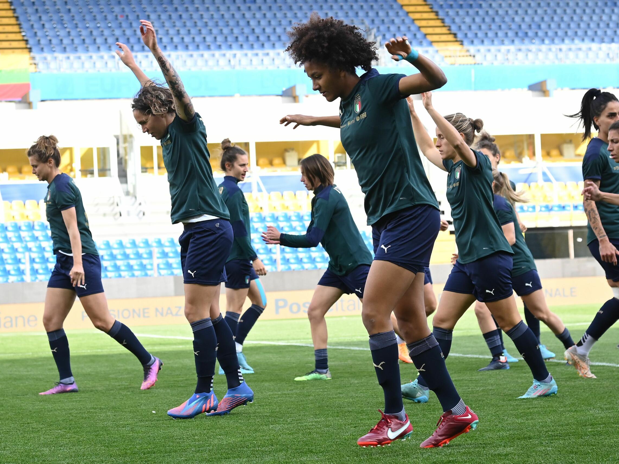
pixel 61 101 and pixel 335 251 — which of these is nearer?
pixel 335 251

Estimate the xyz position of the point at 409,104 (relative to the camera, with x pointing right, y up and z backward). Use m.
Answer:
(0.53, 0.67, -8.79)

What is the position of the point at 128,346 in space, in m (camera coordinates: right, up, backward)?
(-1.45, -0.91, -13.34)

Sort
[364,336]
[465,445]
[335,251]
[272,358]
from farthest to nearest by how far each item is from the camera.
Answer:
[364,336], [272,358], [335,251], [465,445]

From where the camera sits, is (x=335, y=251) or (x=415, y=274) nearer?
(x=415, y=274)

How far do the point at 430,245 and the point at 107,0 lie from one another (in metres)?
54.1

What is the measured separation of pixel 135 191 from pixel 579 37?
2243 centimetres

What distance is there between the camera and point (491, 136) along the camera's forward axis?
41.3ft

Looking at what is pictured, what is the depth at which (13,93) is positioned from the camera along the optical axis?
49542 mm

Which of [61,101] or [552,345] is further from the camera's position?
[61,101]

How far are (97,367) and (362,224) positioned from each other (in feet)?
92.7

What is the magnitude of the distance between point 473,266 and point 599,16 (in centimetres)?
5768

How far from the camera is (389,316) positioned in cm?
766

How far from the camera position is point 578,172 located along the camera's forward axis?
55.6 m

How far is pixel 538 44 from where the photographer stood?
63772 mm

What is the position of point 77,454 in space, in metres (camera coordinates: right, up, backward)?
(-1.10, -1.05, -7.86)

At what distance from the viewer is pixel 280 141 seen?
183 ft

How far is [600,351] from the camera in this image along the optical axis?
17.1 m

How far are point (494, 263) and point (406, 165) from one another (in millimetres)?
2825

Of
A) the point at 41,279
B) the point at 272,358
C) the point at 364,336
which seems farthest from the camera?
the point at 41,279

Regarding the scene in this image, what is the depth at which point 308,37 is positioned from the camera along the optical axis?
24.8 feet

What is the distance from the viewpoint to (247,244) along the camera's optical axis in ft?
49.3

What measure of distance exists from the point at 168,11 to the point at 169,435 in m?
52.6
